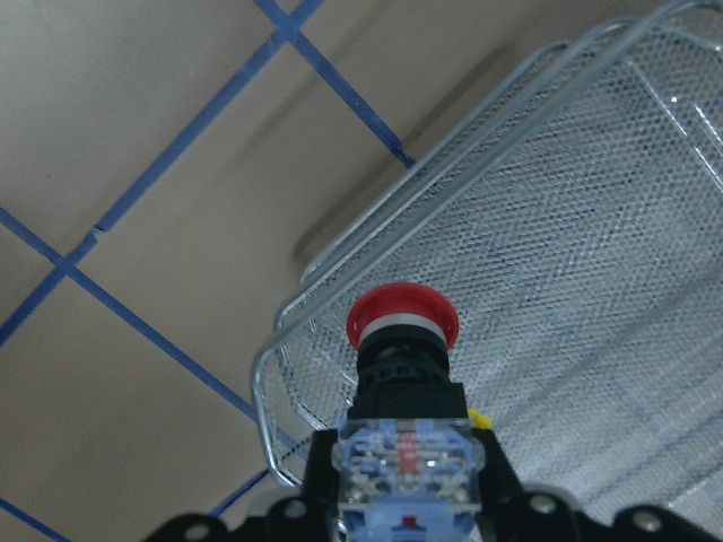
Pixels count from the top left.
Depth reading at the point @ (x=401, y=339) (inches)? 7.0 inches
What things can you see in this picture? A silver wire-mesh basket, a tan surface with blue lines, a round red item, a small bit of something yellow, and part of a dark gripper with a translucent bluish part.
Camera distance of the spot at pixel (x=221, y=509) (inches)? 19.0 inches
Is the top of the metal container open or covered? Open
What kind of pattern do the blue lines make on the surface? A crisscrossing grid
